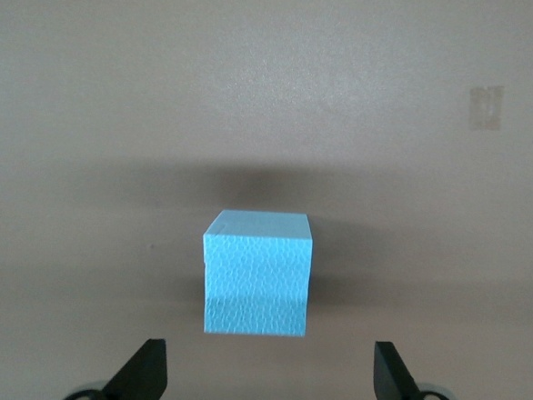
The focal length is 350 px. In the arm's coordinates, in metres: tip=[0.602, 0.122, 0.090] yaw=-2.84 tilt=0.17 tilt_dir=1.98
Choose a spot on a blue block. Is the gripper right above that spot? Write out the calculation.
Blue block: at (256, 274)
Spot straight below the gripper: (274, 300)
Gap right in the image: about -0.011 m
Gap up in the image: about 0.016 m
Image right, in the arm's axes = (cos(yaw), sin(yaw)) = (cos(-2.84), sin(-2.84)) = (-0.955, -0.297)
Image up, in the arm's axes = (-sin(yaw), cos(yaw)) = (0.297, -0.955)
Move = gap right * image right + gap up * image up = -0.011 * (-0.955, -0.297) + 0.016 * (0.297, -0.955) = (0.015, -0.012) m
Target = tip + move = (0.602, 0.122) + (0.015, -0.012) = (0.617, 0.110) m
Length of the move = sqrt(0.015^2 + (-0.012)^2) = 0.019 m
Lined up (within 0.02 m)? 0.019 < 0.02, so yes
